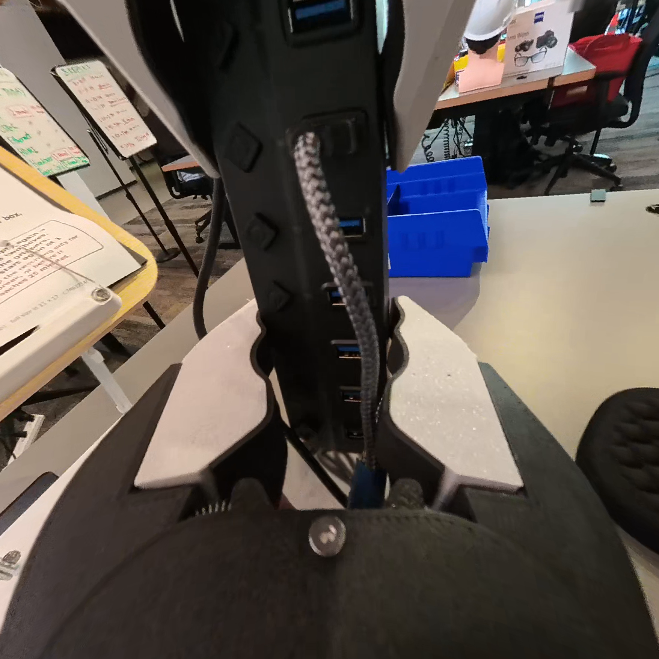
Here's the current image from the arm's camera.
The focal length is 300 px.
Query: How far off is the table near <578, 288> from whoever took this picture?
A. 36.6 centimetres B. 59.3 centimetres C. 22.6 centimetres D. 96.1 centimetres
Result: A.
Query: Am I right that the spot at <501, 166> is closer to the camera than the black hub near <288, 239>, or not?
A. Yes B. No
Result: B.
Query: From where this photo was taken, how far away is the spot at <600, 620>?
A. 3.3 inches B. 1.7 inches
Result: B.
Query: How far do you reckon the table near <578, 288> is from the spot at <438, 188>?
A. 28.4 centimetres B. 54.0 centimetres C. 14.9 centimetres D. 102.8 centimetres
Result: A.
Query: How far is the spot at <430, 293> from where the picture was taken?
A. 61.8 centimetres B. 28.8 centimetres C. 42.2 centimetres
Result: C.
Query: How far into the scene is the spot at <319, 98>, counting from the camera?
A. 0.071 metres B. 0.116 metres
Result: A.
